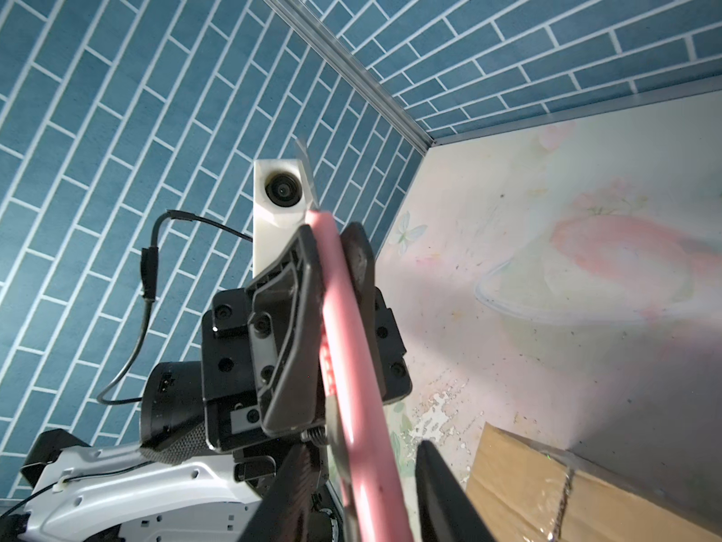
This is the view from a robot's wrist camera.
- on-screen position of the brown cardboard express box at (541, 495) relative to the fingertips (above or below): Below
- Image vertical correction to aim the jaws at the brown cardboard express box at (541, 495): Down
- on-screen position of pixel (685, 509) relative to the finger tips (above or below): Below
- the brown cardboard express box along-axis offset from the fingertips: 2.1 inches
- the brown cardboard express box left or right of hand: Right
